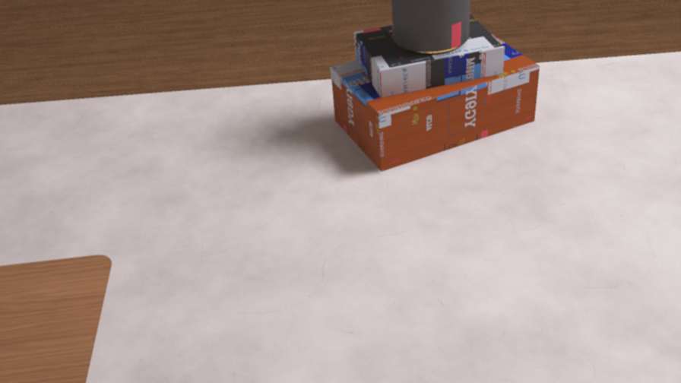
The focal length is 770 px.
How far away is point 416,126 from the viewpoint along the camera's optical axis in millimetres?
654

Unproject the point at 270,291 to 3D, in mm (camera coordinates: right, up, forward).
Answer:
(-51, -72, 556)

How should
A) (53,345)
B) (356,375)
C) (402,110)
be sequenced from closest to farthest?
(356,375), (53,345), (402,110)

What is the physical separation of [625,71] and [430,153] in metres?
0.245

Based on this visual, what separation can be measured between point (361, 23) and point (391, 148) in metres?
2.332

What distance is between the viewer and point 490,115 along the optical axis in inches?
26.92

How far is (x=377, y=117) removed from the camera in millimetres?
634

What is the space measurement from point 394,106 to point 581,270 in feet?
0.654

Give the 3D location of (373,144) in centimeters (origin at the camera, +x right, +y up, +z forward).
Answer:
(2.8, 4.1, 66.1)

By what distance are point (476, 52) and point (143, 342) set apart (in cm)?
35.5

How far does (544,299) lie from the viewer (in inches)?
20.92

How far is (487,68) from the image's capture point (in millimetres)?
660

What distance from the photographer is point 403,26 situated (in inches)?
25.23

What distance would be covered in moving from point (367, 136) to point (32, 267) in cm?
29.3

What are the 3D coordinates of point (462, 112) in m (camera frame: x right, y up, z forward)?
(0.106, 0.069, 0.667)

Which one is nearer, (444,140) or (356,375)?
(356,375)

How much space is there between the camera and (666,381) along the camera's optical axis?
18.49 inches

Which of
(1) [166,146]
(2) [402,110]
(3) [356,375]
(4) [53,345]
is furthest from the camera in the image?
(1) [166,146]

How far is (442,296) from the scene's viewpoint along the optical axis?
1.772ft

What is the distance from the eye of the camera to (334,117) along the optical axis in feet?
2.408

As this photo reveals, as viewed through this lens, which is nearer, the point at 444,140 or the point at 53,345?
the point at 53,345

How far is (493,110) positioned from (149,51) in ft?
7.746
